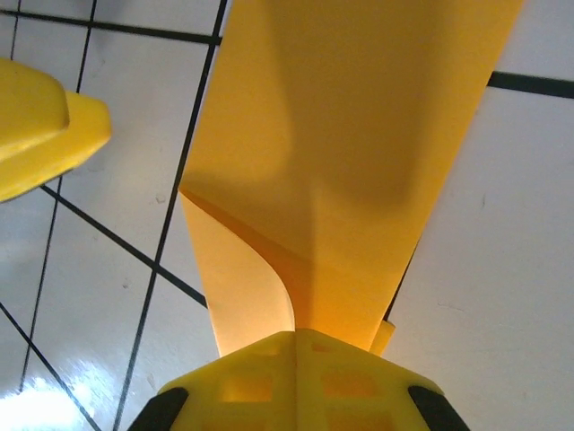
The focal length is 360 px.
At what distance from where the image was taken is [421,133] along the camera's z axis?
3.85 inches

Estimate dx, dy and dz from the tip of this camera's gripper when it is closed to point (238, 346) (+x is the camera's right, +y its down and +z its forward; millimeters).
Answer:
(-20, 12, 38)

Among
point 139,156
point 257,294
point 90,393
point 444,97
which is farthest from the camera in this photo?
point 90,393

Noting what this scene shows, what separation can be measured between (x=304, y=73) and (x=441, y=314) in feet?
0.282

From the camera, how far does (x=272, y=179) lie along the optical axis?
0.125 meters

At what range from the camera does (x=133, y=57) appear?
0.171 m

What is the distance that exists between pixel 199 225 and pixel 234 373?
81mm

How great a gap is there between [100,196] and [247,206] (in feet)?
0.327

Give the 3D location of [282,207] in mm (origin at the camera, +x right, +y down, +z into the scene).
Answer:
(-1, -4, 122)

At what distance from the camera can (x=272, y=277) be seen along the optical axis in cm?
12.2

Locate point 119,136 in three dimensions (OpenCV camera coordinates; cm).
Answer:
(-8.4, -4.2, 17.7)

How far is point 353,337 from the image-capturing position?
0.108 metres

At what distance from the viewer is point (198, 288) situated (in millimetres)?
146

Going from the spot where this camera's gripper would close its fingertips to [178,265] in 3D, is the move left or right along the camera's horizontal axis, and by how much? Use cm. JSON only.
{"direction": "left", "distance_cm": 4.9}

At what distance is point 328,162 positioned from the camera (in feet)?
0.371

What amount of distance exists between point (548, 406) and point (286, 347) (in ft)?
0.208

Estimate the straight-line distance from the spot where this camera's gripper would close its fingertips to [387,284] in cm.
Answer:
3.3

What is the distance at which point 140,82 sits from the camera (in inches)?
6.62

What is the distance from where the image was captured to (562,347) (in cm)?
8.1

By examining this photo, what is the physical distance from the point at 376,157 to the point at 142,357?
0.140 metres

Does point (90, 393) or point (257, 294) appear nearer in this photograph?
point (257, 294)

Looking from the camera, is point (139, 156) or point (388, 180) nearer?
point (388, 180)

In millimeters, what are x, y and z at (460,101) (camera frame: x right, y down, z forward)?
(46, -31, 93)

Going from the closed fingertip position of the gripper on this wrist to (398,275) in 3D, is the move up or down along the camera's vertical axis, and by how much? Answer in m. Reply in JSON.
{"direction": "up", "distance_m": 0.018}

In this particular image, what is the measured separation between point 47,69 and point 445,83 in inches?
9.32

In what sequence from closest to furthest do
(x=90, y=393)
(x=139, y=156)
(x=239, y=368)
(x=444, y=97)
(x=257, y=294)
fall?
(x=239, y=368) < (x=444, y=97) < (x=257, y=294) < (x=139, y=156) < (x=90, y=393)
